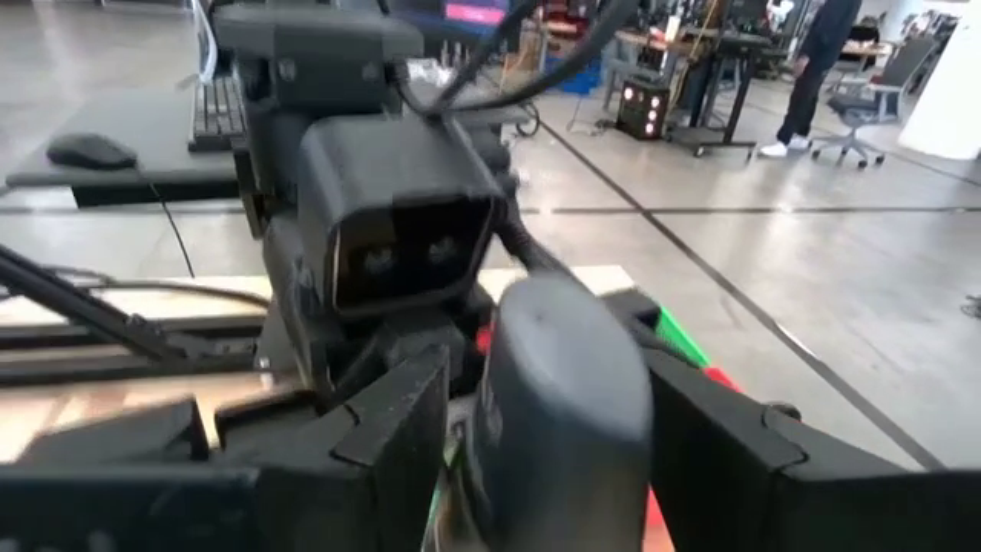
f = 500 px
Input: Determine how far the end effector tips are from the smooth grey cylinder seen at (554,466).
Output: About 1.6 in from the smooth grey cylinder seen at (554,466).
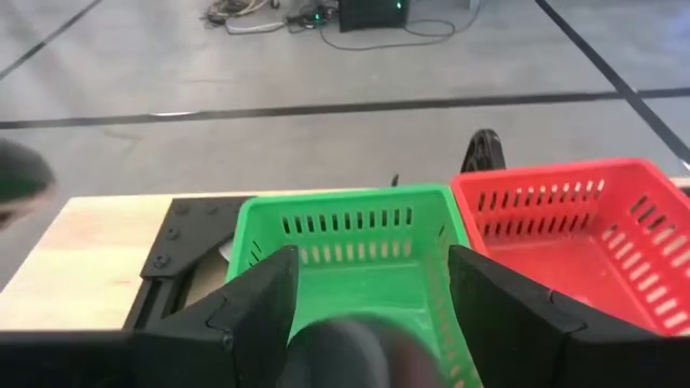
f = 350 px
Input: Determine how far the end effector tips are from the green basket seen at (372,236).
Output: About 3.8 in from the green basket seen at (372,236).
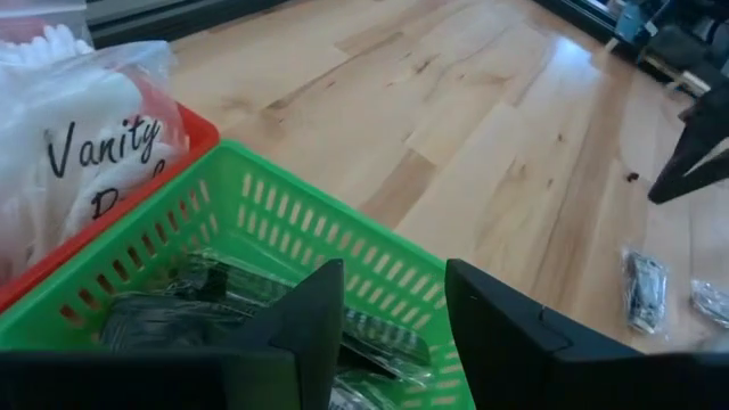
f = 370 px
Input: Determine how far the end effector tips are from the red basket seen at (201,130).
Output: About 4.8 in from the red basket seen at (201,130).
